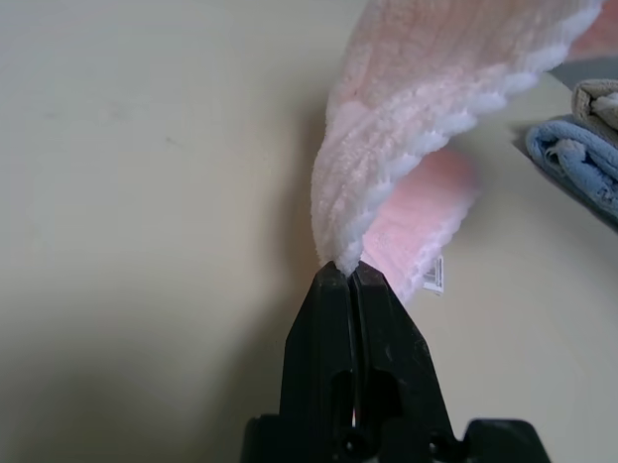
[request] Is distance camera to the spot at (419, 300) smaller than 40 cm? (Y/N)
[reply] Y.
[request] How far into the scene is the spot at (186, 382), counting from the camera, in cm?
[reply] 11.3
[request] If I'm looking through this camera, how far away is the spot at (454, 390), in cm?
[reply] 14.7
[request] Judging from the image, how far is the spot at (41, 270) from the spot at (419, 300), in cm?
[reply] 13.9
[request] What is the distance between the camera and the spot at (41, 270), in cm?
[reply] 11.8
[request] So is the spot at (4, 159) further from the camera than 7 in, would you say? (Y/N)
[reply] N.
